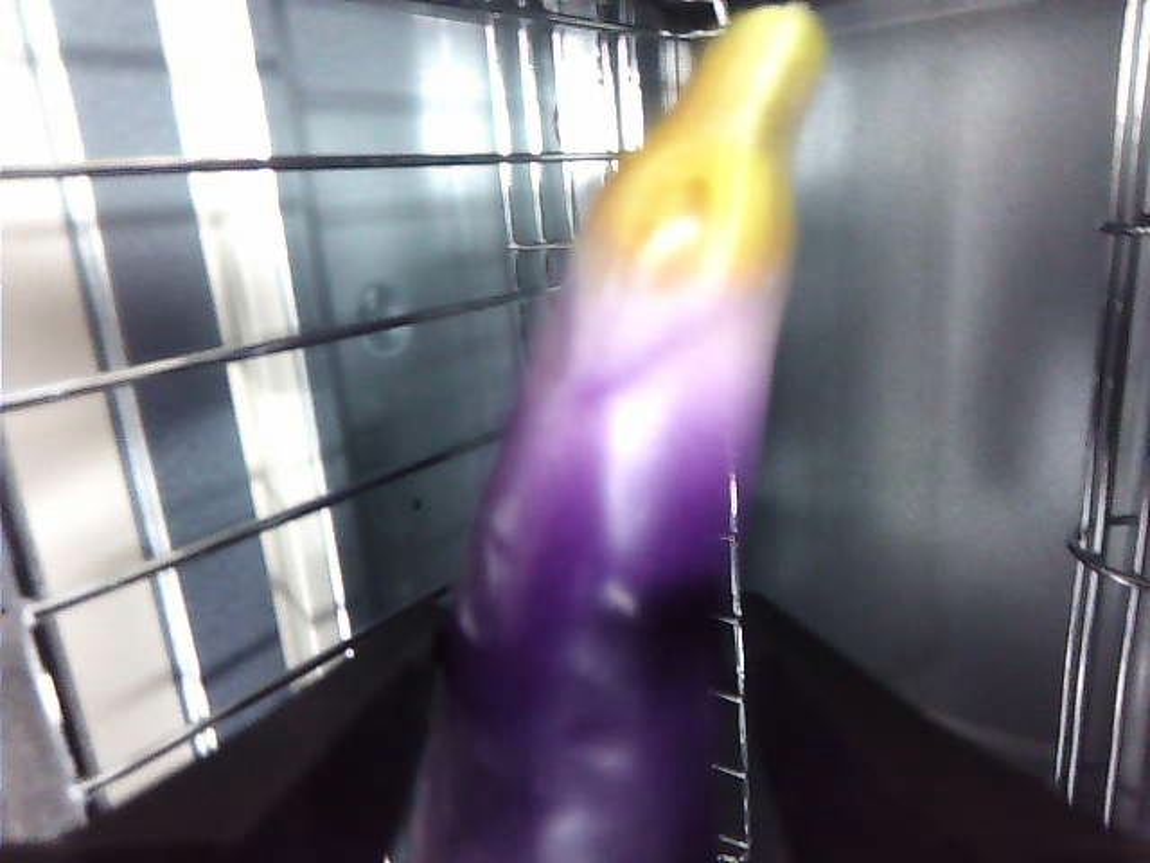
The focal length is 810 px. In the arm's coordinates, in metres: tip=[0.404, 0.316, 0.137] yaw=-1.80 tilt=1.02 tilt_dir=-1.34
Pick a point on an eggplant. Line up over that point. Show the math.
Eggplant: at (620, 522)
Going straight down, the gripper lands at: (595, 623)
Gap right in the picture ~ -0.010 m (as if seen from straight overhead; perspective puts the point's pixel right of the landing spot)
Gap up in the picture ~ 0.017 m
Picture right, in the arm's axes = (cos(yaw), sin(yaw)) = (cos(-1.80), sin(-1.80)) = (-0.227, -0.974)
Picture up, in the arm's axes = (-sin(yaw), cos(yaw)) = (0.974, -0.227)
Move = gap right * picture right + gap up * picture up = -0.010 * (-0.227, -0.974) + 0.017 * (0.974, -0.227) = (0.019, 0.006) m
Goal = tip + move = (0.404, 0.316) + (0.019, 0.006) = (0.423, 0.322) m
Distance to move = sqrt(0.019**2 + 0.006**2) = 0.01992 m
Lined up before moving (within 0.02 m)? 0.01992 < 0.02, so yes
